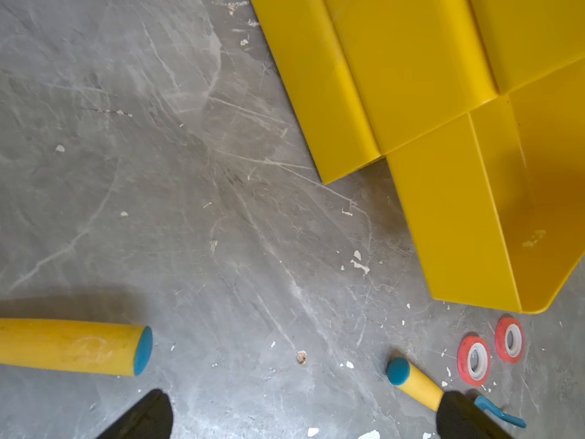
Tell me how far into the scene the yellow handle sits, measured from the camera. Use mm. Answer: 144 mm
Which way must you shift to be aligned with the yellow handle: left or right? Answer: left
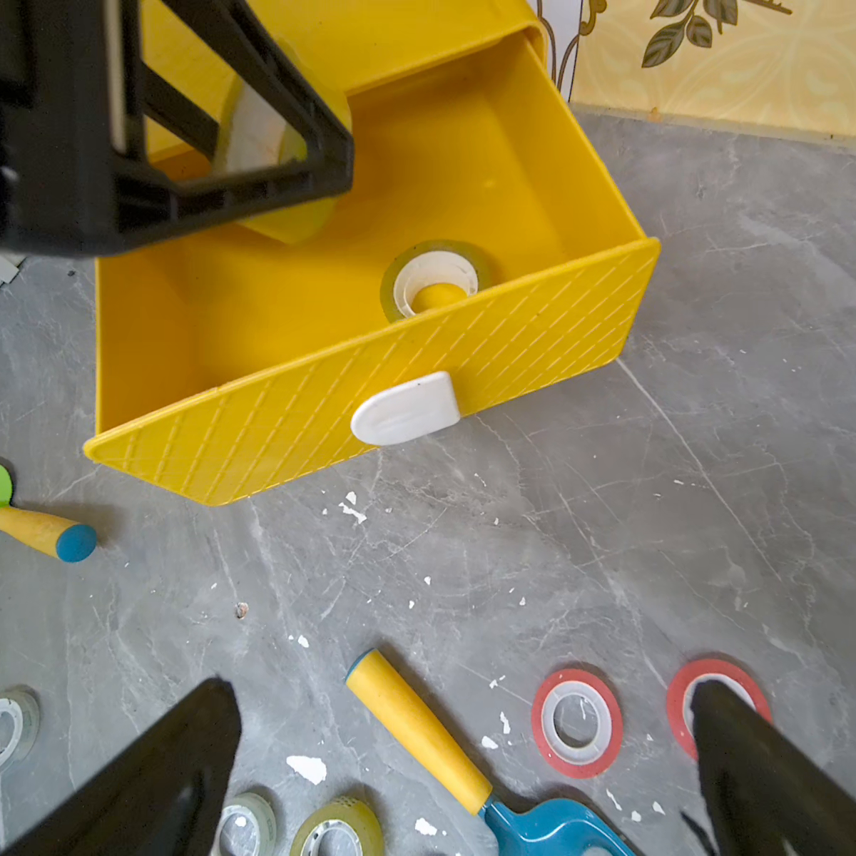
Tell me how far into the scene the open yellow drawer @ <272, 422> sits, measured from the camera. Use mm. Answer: 156 mm
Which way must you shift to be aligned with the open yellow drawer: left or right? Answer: left
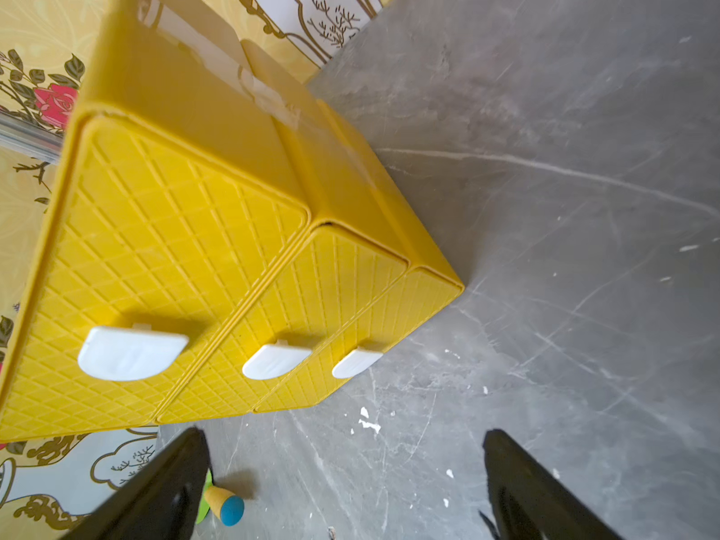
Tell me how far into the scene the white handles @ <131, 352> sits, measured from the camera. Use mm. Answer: 127 mm
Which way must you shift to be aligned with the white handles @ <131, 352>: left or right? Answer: left
